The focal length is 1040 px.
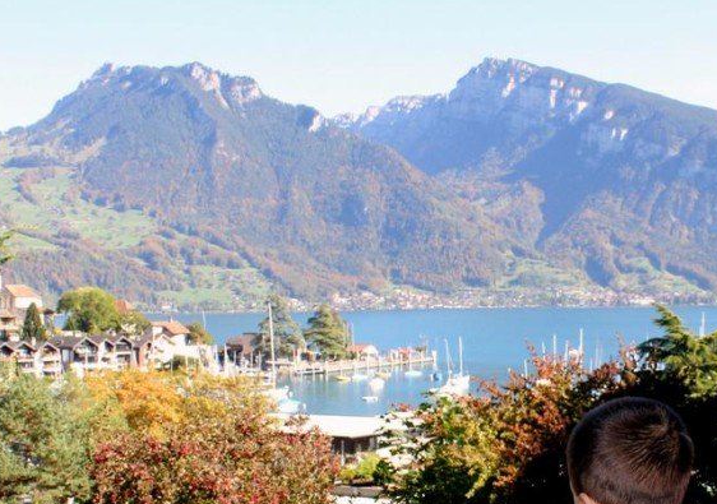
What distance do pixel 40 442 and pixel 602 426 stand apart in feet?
115

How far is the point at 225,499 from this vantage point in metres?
13.8

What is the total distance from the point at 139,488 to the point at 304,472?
2.28 metres

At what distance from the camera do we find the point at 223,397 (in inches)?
1580

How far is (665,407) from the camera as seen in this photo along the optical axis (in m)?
2.13

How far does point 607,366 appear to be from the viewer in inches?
502

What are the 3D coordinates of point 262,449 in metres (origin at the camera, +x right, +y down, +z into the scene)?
(-1.39, 2.87, 14.93)

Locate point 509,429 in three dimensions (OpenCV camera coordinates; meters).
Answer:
(1.85, 2.18, 12.51)

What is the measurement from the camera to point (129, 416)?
4345 centimetres

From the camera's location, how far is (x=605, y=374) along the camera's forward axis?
1282cm

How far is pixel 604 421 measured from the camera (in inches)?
82.6

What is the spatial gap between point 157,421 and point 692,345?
26636mm

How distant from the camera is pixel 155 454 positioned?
14.3 m

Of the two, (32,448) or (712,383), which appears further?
(32,448)

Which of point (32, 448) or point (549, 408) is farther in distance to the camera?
point (32, 448)

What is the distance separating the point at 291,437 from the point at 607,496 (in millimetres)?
14034

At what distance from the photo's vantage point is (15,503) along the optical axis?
3402 cm

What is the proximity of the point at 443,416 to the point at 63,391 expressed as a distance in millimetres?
30626

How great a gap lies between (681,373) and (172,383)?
3397cm

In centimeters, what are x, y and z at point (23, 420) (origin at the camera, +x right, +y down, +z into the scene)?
(-1101, 558, 3457)
